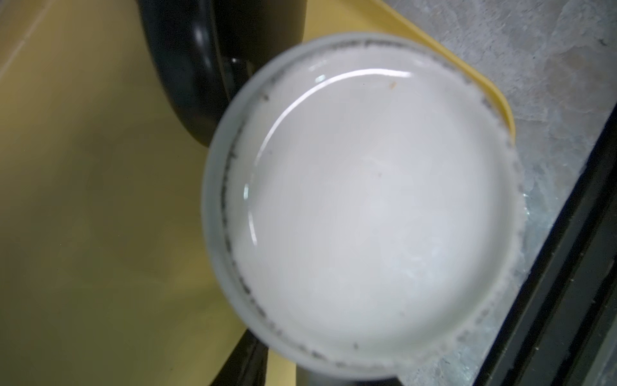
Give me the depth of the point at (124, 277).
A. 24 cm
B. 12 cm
B
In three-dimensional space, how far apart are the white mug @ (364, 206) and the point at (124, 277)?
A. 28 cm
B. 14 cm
B
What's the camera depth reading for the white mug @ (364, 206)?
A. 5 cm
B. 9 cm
A
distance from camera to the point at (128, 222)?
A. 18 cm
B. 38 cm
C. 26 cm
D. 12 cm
D
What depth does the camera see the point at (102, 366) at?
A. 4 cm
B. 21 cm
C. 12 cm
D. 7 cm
C
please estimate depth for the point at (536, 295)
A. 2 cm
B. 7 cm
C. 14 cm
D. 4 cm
C
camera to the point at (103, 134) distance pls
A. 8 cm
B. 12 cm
B
